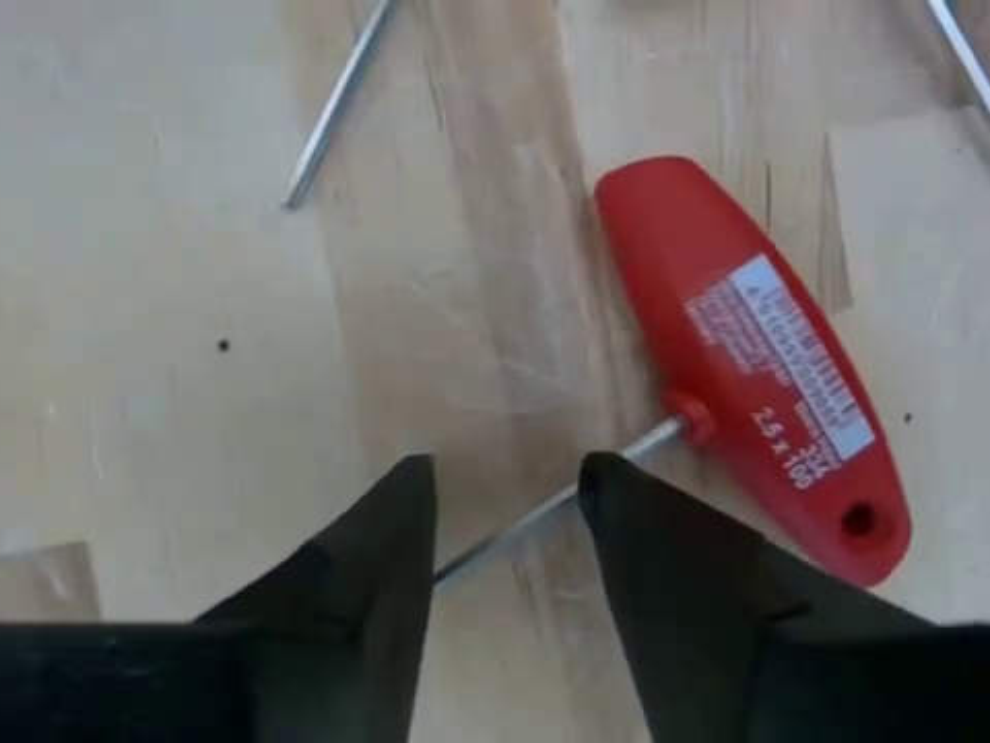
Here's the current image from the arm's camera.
1. How big a vertical shift, in the end effector's frame, aims the gripper at the red-handled hex key at (755, 372)?
A) down: 0.9 in B) up: 0.9 in
B
2. Lateral offset, tool tip to the red-handled hex key at (755, 372)?
A) left: 1.3 in B) right: 1.3 in
B
